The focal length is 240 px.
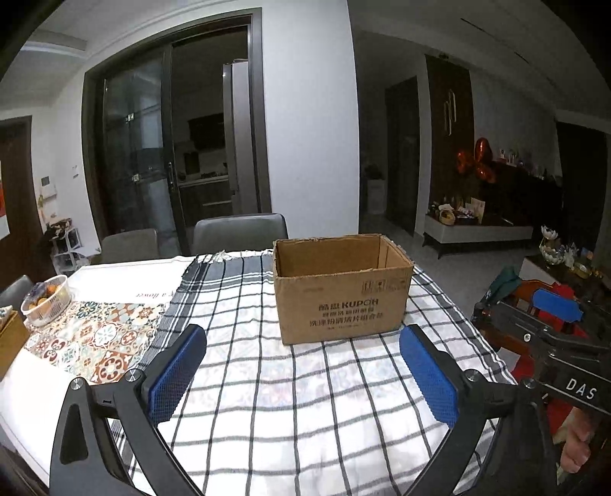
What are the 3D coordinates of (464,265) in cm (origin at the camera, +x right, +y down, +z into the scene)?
(170.7, 6.0, 205.2)

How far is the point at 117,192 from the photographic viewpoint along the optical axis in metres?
1.418

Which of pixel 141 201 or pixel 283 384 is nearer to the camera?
pixel 283 384

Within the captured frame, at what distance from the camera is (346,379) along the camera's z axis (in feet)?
1.109

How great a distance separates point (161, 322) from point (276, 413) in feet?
1.166

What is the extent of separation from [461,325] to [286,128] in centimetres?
136.6

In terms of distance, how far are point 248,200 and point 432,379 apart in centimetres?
167.2

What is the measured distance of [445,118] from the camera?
6.031 ft

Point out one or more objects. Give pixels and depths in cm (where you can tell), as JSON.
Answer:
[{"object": "checked cloth", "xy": [289, 401], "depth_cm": 30.6}, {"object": "patterned mat", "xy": [94, 336]}, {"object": "open cardboard box", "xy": [343, 289], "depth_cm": 36.1}]

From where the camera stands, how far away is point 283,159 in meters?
1.374

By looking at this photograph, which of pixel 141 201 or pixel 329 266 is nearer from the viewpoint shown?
pixel 329 266

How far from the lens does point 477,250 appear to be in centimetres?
230.6

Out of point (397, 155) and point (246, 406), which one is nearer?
point (246, 406)

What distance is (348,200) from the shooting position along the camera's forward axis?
4.992 ft

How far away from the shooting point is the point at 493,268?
6.319 ft

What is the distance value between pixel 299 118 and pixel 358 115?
0.378 m

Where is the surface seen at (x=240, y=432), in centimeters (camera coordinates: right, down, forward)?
(-8.7, 24.2, 25.4)

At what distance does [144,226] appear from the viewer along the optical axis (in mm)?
1575
